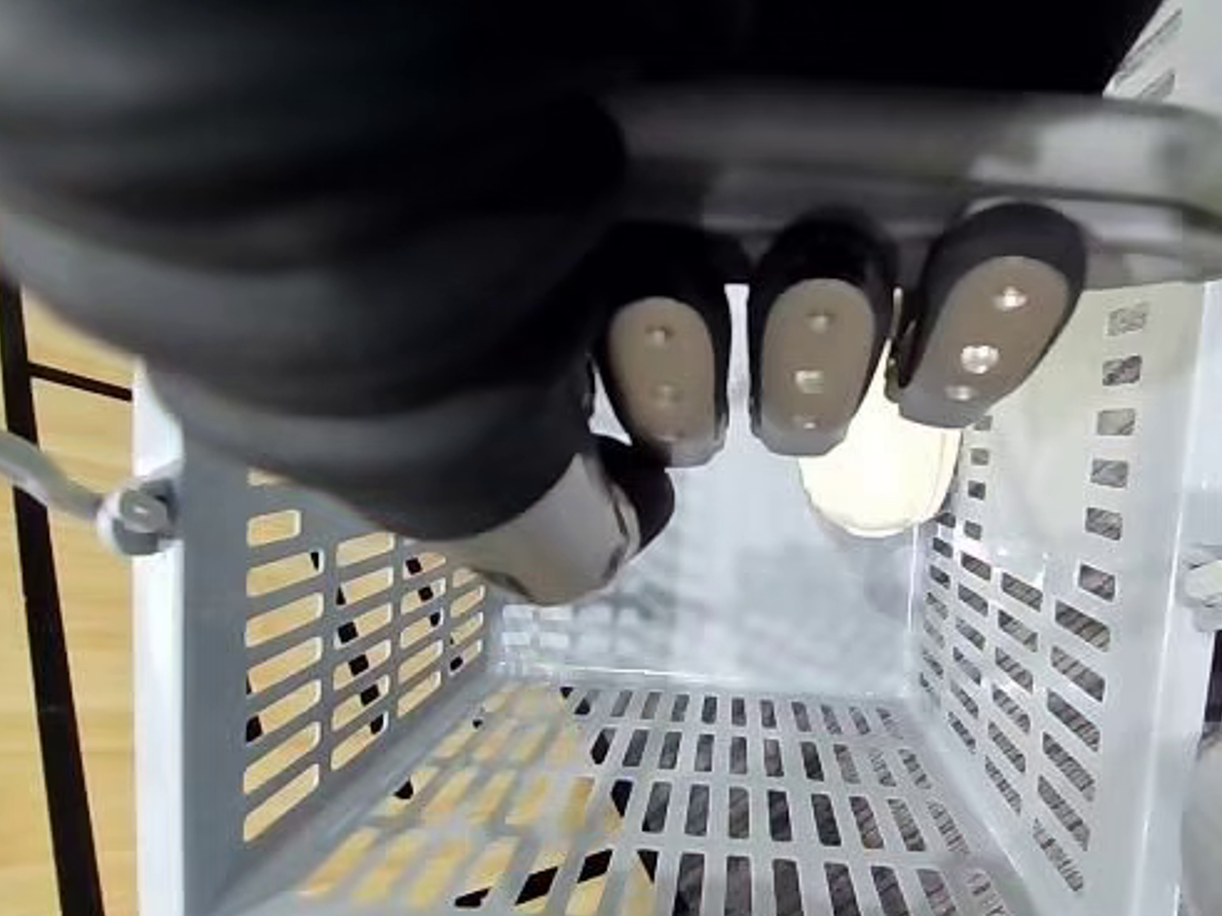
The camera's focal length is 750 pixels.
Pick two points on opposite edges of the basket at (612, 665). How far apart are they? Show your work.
Actual size ~ 26.2 cm
Endpoints: (138, 665), (1205, 665)
Size in the image = 1205 - 138 = 1067 px
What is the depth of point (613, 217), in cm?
6.9
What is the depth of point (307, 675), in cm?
24.4
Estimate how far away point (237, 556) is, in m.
0.214
